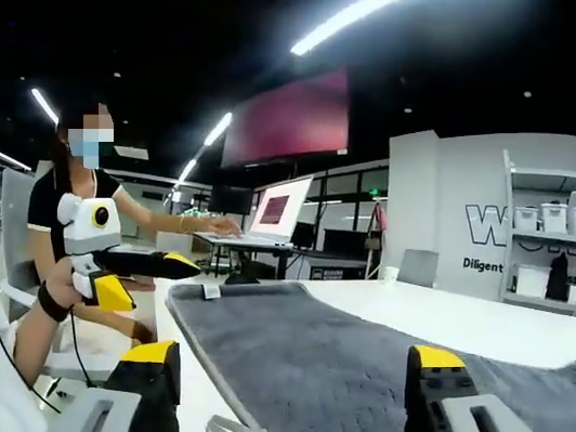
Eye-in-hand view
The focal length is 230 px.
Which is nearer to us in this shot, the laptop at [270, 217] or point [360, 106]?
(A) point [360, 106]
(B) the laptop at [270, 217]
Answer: (B) the laptop at [270, 217]
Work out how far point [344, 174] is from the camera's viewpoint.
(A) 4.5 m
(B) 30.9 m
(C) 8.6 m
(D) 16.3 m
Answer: (A) 4.5 m
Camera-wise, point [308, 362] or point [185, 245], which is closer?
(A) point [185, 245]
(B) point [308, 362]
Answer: (B) point [308, 362]
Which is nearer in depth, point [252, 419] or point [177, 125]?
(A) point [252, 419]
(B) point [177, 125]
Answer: (A) point [252, 419]
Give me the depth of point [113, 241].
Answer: 0.2 m.
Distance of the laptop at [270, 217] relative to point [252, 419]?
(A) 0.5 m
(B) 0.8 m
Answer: (B) 0.8 m
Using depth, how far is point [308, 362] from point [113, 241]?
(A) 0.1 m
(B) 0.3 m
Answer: (B) 0.3 m
